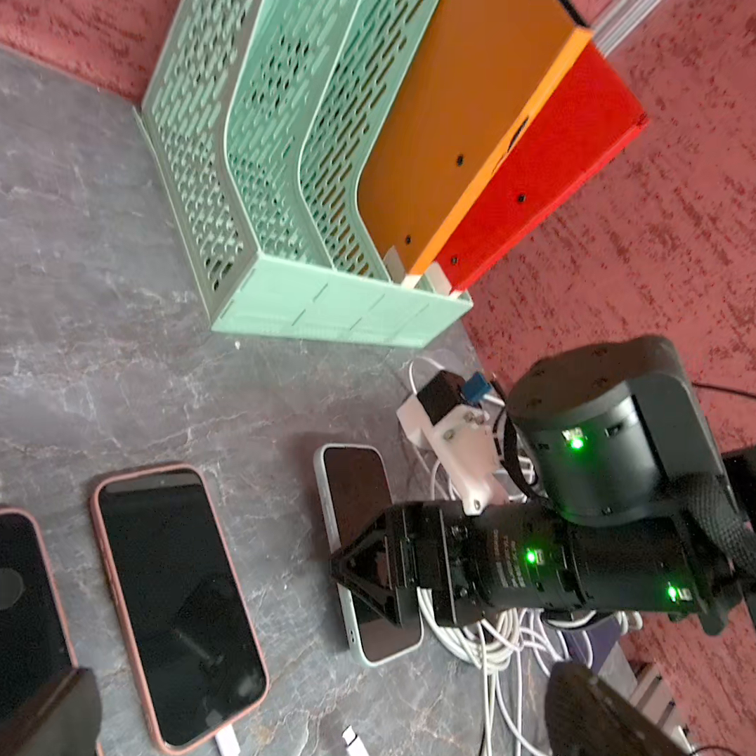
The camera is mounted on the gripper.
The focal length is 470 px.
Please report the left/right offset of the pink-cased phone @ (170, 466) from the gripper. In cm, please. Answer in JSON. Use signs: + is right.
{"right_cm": -10.3}
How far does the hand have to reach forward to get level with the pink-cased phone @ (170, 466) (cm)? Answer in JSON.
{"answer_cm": 21.0}
